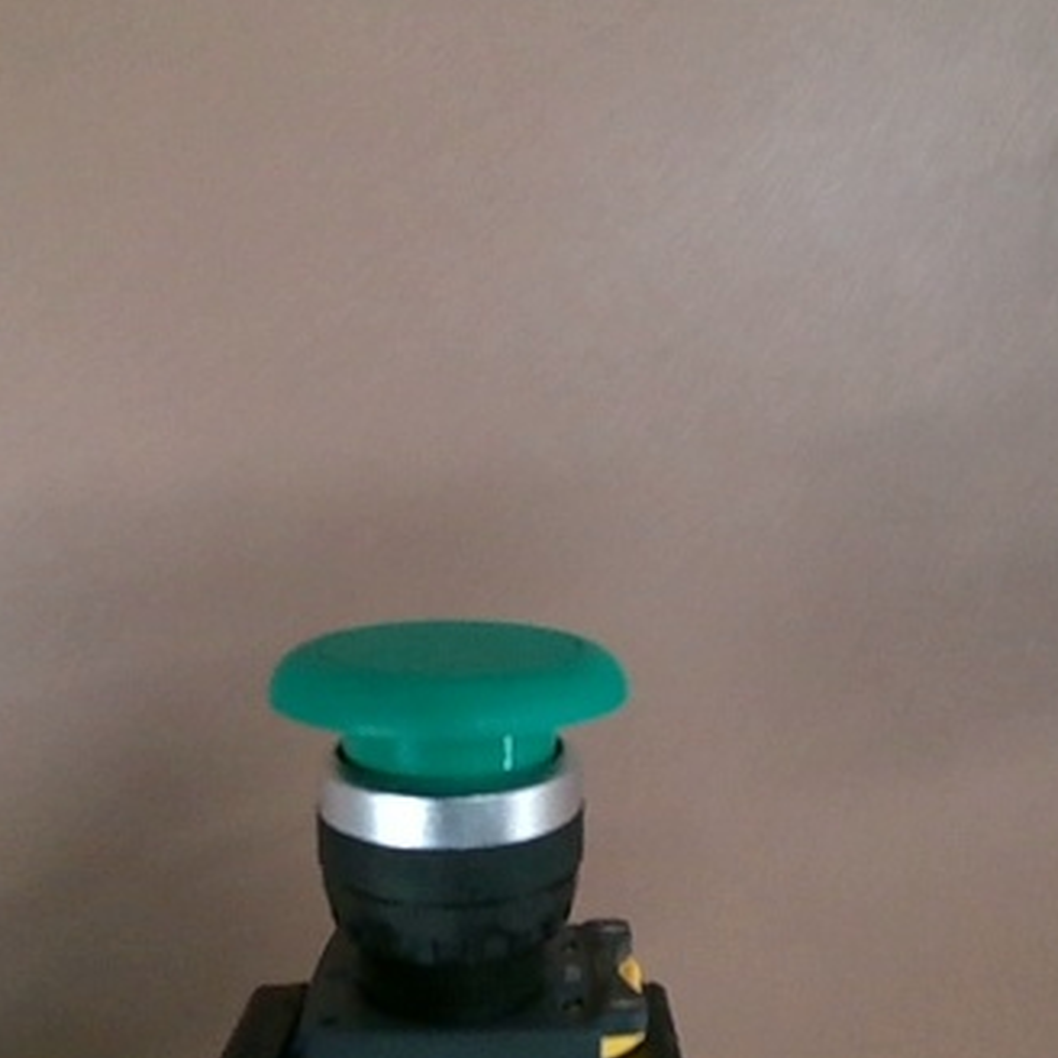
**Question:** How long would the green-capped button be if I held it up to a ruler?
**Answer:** around 1.4in

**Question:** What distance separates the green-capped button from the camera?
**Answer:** around 4.9in

